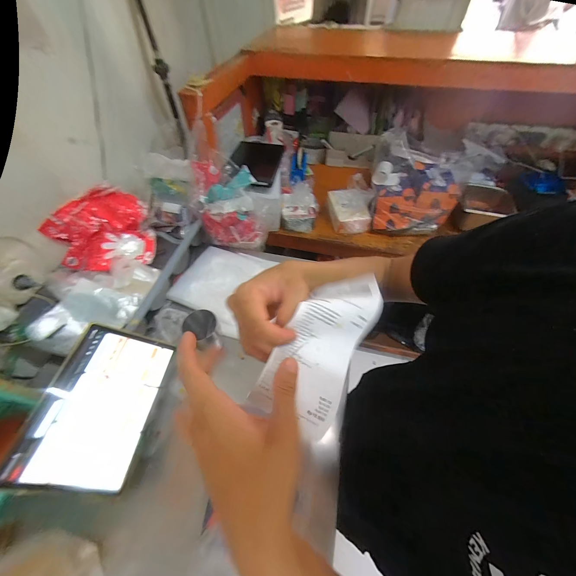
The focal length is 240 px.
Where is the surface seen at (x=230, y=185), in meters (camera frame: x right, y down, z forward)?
(-0.166, -0.297, 0.707)

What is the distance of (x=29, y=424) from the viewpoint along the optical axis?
0.39 m

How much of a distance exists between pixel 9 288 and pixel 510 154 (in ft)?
5.99

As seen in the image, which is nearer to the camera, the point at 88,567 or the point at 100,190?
the point at 88,567

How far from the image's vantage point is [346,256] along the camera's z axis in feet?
2.89

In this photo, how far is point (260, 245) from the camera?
30.82 inches

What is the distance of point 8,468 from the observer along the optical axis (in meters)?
0.34

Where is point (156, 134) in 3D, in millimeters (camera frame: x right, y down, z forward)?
(-488, -569, 901)

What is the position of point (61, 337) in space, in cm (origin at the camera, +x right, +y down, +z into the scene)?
(-50.3, 11.1, 53.9)

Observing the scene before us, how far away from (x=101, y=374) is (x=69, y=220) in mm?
459

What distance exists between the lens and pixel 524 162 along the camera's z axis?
1.09 metres

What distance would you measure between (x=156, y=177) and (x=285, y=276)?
731 mm

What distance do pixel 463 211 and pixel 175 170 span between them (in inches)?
36.31

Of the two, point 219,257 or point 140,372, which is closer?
point 140,372

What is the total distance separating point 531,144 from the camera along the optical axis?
1.12m

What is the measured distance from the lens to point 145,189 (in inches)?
30.26

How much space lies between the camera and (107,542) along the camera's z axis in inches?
15.63

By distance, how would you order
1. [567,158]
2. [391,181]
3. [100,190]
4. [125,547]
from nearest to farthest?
1. [125,547]
2. [100,190]
3. [391,181]
4. [567,158]

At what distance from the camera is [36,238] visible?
1.998ft

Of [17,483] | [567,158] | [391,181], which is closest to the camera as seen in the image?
[17,483]

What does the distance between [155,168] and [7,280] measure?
0.46 metres

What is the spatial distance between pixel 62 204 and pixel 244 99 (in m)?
0.71

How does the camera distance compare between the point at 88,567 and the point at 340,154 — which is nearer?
the point at 88,567
